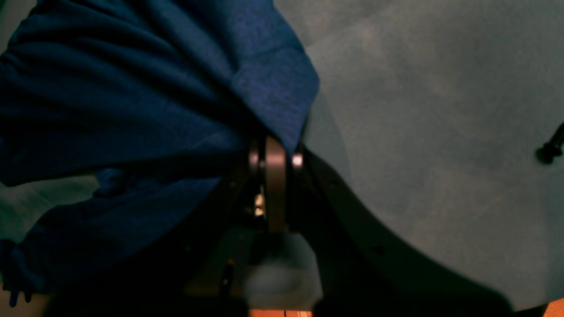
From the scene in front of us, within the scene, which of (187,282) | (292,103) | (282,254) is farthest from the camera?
(282,254)

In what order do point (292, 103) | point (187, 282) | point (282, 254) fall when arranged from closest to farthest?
point (187, 282) < point (292, 103) < point (282, 254)

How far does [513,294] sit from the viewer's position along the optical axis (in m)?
0.134

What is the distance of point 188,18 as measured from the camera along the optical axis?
13.6 centimetres

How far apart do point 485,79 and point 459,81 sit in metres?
0.012

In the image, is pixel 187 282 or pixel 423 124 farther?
pixel 423 124

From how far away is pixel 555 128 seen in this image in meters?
0.124

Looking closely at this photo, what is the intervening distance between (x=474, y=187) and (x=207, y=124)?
0.159 m

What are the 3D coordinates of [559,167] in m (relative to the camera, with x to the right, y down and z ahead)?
(0.147, 0.005, 0.125)

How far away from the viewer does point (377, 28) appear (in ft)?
0.472

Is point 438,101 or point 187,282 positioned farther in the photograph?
point 438,101

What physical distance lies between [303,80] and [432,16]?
85mm

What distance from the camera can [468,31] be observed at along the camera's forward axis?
13.0cm

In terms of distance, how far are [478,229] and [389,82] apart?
99 mm

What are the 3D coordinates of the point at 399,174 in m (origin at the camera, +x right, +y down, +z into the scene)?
(0.071, 0.009, 0.147)

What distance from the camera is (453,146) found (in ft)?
0.453

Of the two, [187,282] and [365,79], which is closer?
[187,282]

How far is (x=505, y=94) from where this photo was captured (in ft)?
0.422

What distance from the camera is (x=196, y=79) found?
141 millimetres

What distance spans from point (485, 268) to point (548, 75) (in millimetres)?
109

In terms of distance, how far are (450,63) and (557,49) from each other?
0.047m

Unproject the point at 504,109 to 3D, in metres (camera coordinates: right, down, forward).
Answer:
(0.121, -0.027, 0.130)

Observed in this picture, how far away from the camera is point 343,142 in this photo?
6.16 inches
